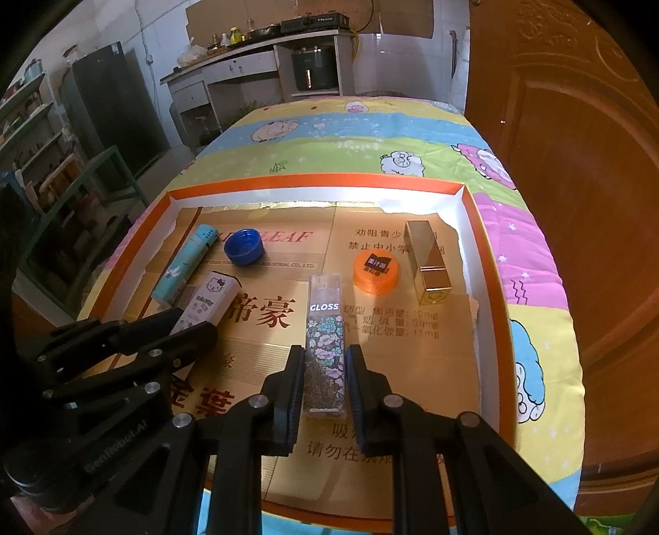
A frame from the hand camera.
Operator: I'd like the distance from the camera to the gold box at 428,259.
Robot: 15.1cm
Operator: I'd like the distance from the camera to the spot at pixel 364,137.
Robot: 30.5cm
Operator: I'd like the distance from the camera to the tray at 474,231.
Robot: 15.7cm
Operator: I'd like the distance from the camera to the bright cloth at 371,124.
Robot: 33.6cm
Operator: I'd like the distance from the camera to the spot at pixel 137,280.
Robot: 19.7cm
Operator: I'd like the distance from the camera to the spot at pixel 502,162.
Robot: 41.6cm
